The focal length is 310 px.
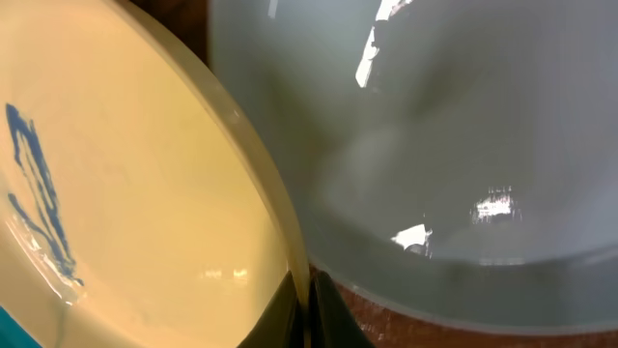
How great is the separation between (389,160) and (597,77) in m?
0.069

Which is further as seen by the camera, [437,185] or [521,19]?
[437,185]

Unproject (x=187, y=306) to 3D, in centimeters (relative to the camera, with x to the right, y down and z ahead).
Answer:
(-5.1, 5.7, 13.3)

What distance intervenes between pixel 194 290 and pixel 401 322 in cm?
9.8

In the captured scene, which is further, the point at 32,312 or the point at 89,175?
the point at 32,312

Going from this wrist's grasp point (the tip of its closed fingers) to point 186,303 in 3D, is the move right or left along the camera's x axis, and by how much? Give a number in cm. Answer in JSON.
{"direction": "left", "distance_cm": 5.1}

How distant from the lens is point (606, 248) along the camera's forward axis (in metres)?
0.115

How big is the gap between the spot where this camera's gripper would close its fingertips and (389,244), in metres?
0.057

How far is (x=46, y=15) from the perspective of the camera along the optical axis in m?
0.108

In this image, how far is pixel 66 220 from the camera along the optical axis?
14.3 centimetres

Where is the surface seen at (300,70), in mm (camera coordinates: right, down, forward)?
(-2, -39, 120)

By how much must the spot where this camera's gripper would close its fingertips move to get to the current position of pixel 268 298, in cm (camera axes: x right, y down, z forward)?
(-1.4, 1.1, 2.1)

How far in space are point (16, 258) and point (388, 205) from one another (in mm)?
188

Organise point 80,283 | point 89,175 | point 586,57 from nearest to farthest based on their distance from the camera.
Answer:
1. point 586,57
2. point 89,175
3. point 80,283

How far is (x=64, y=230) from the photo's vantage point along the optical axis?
0.146 meters

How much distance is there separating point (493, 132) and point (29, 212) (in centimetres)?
20.7

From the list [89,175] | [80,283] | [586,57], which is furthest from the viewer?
[80,283]

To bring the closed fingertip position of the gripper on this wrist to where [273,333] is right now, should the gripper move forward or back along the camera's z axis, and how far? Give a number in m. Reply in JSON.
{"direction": "back", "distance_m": 0.036}

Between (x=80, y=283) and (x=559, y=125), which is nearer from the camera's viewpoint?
(x=559, y=125)

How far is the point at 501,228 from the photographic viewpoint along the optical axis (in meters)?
0.123

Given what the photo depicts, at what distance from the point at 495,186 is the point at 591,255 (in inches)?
1.76

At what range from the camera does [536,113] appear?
0.345ft

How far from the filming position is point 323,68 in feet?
0.387

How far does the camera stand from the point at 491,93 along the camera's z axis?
4.19 inches

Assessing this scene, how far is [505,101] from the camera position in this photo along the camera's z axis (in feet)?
0.349

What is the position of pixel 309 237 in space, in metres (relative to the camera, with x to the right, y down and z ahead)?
(0.002, 0.030, 0.147)

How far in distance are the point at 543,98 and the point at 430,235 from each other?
6.4 cm
